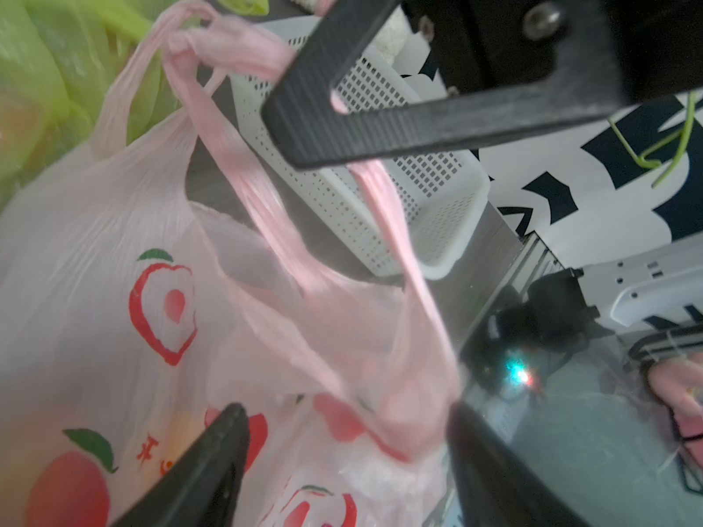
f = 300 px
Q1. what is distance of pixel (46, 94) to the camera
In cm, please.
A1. 18.4 centimetres

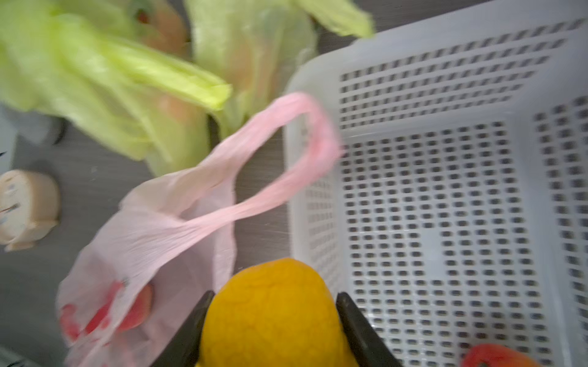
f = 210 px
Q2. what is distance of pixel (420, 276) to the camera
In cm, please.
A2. 22.4 centimetres

